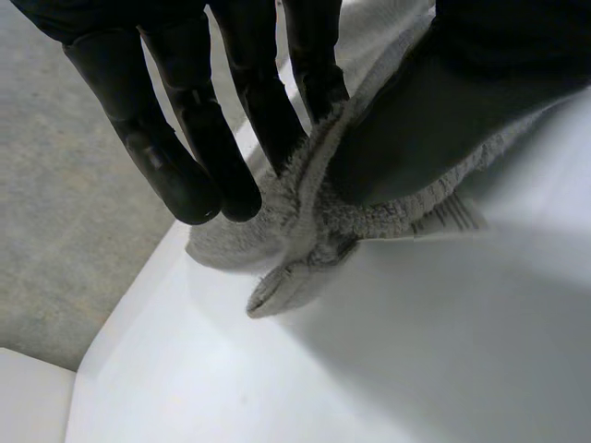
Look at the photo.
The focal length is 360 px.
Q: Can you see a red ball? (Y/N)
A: N
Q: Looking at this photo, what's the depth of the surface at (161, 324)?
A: 36.3 cm
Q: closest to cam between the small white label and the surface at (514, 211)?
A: The surface at (514, 211)
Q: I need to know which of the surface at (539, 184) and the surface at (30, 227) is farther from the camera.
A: The surface at (30, 227)
